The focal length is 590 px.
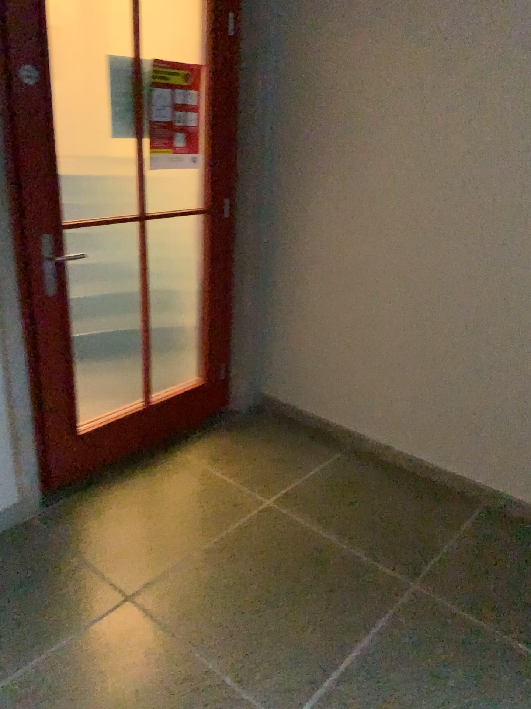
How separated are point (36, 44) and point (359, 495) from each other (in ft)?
6.97

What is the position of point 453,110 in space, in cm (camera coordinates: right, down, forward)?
(72, -90, 225)

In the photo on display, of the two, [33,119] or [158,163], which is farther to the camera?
[158,163]

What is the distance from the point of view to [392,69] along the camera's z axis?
2.37 m

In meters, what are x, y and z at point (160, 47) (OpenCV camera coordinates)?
(-0.49, -1.41, 2.78)

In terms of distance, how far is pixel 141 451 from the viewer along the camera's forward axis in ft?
9.23

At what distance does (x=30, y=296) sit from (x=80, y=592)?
1.05 meters

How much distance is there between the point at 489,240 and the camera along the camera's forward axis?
7.48 feet

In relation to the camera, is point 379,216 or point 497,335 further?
point 379,216

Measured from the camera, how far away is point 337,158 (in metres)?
2.63

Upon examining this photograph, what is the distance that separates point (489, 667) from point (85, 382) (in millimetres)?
1816

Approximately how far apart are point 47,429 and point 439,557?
1.63 m

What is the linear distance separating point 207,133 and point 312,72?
1.76ft

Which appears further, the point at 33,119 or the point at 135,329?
the point at 135,329

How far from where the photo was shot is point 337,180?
8.73 ft

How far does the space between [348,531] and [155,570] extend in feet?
2.53

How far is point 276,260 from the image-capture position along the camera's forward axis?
118 inches

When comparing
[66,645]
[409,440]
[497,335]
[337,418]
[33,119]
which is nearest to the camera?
[66,645]

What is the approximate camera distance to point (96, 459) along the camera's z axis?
104 inches

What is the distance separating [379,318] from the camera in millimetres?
2707

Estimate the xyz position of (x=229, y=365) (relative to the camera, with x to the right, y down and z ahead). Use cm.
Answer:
(-19, 10, 326)

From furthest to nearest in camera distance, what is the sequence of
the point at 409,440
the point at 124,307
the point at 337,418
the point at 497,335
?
1. the point at 337,418
2. the point at 409,440
3. the point at 124,307
4. the point at 497,335

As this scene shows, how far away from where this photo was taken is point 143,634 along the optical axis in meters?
1.82
